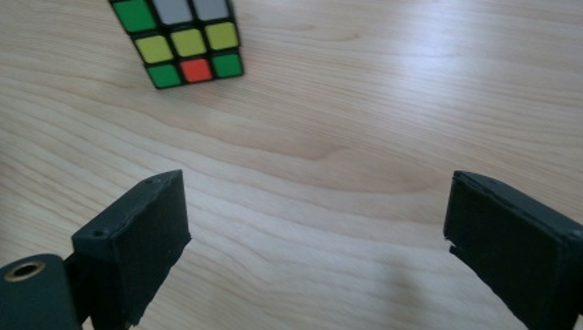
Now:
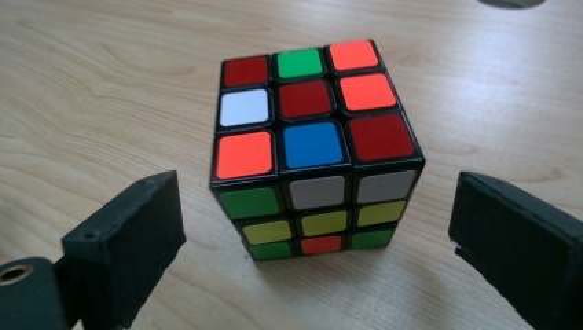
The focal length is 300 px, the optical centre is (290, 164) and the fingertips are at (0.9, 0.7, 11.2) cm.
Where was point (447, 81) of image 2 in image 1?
out of view
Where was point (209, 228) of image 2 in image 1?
[125, 72]
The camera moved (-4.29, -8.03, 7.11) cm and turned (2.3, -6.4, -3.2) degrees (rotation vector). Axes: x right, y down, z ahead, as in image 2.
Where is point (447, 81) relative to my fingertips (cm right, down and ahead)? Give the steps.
Match in image 1: out of view, so can't triangulate
Estimated depth ≈ 17.0 cm
Right of the camera = (x - centre x) · depth / focal length = (447 - 290) · 17.0 / 300 = 8.9 cm
Down from the camera = (y - centre y) · depth / focal length = (81 - 164) · 17.0 / 300 = -4.7 cm
From the fingertips = (right, down, depth) - fingertips = (8.9, -4.7, 17.0) - (0.9, 0.7, 11.2) = (8.0, -5.4, 5.8) cm
Between the fingers? no
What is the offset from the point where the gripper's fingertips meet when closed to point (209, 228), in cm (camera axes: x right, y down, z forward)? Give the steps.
Match in image 1: (125, 72)
Lens distortion: small
With the camera's turn undone = (125, 72) rotated by (-2.3, 6.4, 3.2) degrees = (172, 82)
Shift in y = 82 - 228 = -146 px
Pixels from centre = 82 - 164 = -82 px
Depth = (focal length · move down - pixels from centre · move ahead) / shift = (300 · (-8.03) - (-82) · 7.11) / (-146) = (-2409 - (-583.02)) / (-146) = -1825.98 / (-146) = 12.5 cm
Right of the camera = (x - centre x) · depth / focal length = (209 - 290) · 12.5 / 300 = -3.4 cm
Down from the camera = (y - centre y) · depth / focal length = (228 - 164) · 12.5 / 300 = 2.7 cm
From the fingertips = (right, down, depth) - fingertips = (-3.4, 2.7, 12.5) - (0.9, 0.7, 11.2) = (-4.3, 2.0, 1.3) cm
Between the fingers? no
